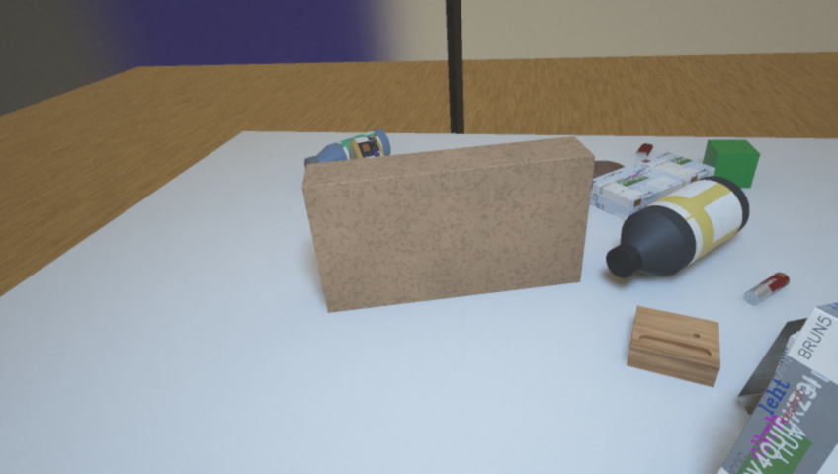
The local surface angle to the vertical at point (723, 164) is 0 deg.
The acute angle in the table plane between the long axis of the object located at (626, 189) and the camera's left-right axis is 30 deg.
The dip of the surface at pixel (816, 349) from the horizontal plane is 73 deg.
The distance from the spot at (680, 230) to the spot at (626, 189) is 6 inches.
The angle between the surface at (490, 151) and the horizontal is 0 deg.
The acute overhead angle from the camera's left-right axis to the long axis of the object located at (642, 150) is 57 deg.
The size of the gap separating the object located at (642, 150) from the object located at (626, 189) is 2 inches.
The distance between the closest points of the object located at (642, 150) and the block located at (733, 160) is 3 inches.
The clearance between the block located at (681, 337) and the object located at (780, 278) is 3 inches.
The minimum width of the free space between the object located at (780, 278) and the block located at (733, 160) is 8 inches.
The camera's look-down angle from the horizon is 31 deg.
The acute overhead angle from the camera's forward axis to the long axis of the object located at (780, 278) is 61 deg.
